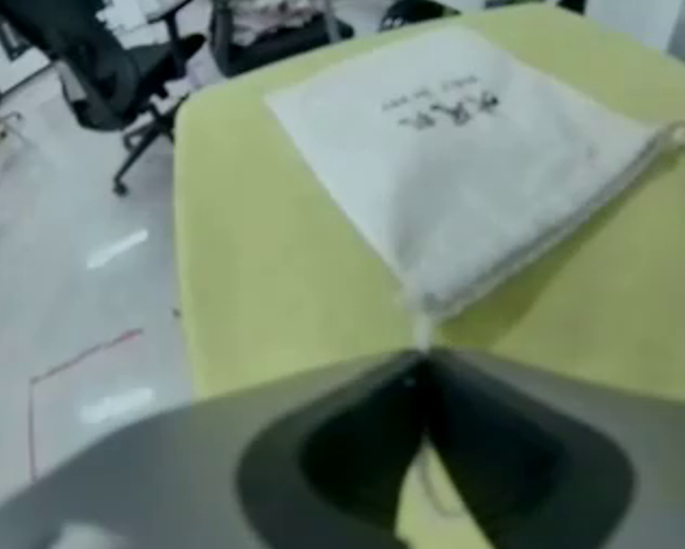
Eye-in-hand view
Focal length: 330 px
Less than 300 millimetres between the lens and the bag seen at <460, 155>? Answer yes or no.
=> yes
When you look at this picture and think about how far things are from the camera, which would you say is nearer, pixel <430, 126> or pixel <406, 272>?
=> pixel <406, 272>
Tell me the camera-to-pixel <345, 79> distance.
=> roughly 279 millimetres
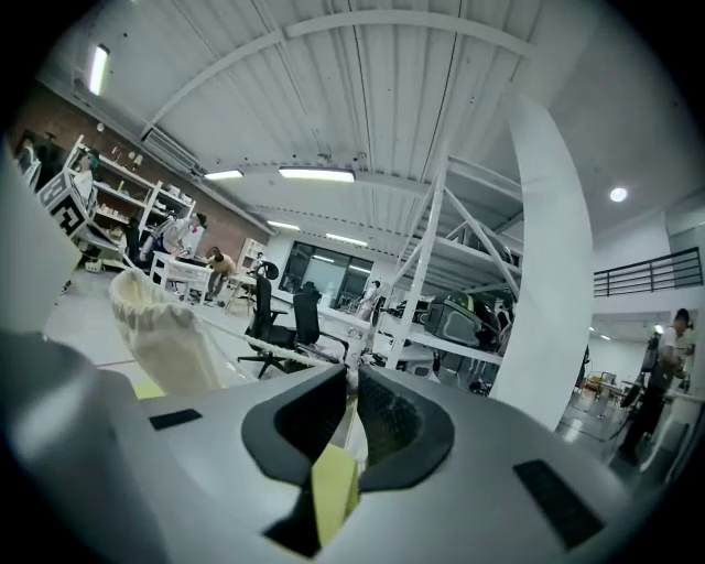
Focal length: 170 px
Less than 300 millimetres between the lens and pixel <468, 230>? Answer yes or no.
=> no
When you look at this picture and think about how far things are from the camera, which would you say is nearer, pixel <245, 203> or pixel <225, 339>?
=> pixel <225, 339>
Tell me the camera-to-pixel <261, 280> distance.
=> roughly 1368 millimetres
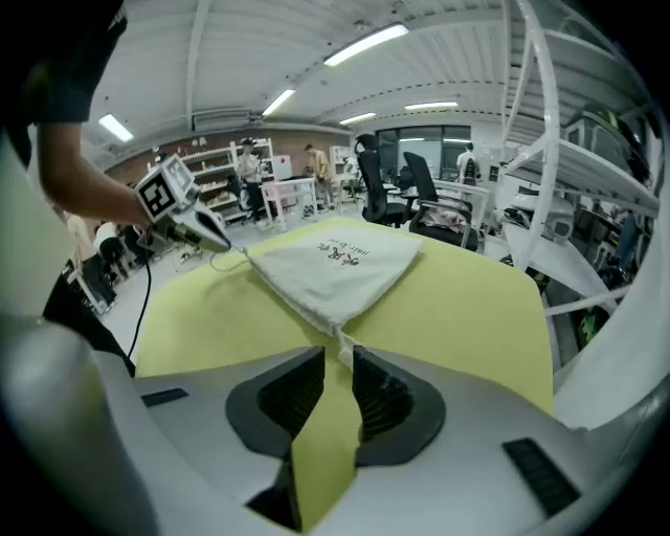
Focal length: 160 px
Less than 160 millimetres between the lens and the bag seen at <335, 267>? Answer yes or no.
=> no
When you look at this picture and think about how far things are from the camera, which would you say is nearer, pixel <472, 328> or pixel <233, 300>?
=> pixel <472, 328>
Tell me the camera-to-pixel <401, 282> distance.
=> roughly 242 millimetres
